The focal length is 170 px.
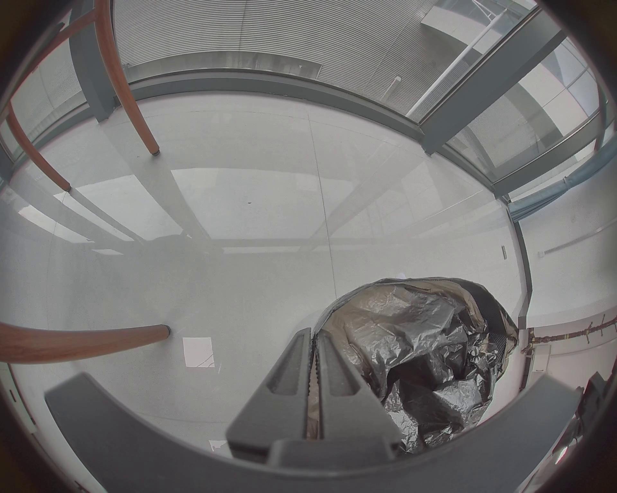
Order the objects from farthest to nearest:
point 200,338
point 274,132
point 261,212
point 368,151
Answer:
point 368,151 → point 274,132 → point 261,212 → point 200,338

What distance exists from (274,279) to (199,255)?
153 mm

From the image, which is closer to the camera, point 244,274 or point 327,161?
point 244,274

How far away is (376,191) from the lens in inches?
18.61

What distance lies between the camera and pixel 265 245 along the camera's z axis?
0.331 meters

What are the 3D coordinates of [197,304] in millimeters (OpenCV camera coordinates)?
(-204, 106, 261)

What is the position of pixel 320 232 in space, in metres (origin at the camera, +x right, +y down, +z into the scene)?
(0.028, -0.032, 0.376)

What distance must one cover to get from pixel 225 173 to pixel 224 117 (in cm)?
23.2

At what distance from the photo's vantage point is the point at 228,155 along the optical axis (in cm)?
36.1

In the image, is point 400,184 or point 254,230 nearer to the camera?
point 254,230

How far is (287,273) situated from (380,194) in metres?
0.368

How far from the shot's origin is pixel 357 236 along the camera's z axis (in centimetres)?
40.3

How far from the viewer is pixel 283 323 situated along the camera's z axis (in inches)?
11.79

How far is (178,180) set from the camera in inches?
12.09

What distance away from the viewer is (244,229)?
326mm

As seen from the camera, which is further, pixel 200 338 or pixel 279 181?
pixel 279 181

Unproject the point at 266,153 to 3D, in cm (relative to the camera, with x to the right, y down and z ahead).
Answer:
(-11.0, -24.4, 39.5)

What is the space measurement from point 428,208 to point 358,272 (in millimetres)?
431

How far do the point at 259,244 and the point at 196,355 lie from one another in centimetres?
24.8

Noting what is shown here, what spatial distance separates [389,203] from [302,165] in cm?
28.4

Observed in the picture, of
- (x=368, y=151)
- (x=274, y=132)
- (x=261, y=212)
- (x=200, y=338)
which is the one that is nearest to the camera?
(x=200, y=338)

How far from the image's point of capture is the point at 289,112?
18.69 inches

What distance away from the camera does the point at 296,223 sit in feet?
1.193
